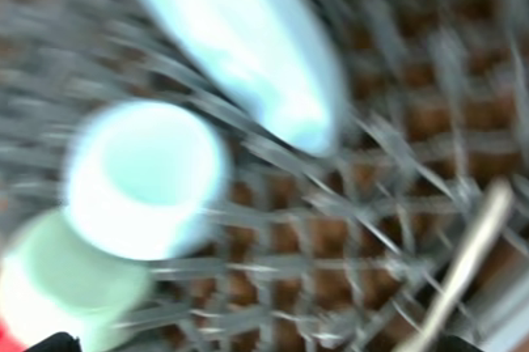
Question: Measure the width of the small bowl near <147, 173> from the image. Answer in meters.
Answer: 0.103 meters

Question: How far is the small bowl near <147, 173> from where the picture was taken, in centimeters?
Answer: 27.8 centimeters

